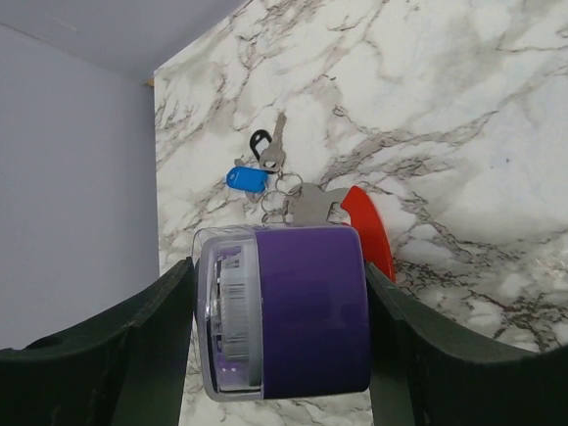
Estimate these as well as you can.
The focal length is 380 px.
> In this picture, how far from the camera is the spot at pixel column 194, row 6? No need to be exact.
41 centimeters
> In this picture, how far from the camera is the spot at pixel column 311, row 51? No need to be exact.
33 centimeters
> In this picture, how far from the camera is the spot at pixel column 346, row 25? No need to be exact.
31 centimeters
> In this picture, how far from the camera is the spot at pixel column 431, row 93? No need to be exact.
26 centimeters
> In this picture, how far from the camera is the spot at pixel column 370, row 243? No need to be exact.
27 centimeters
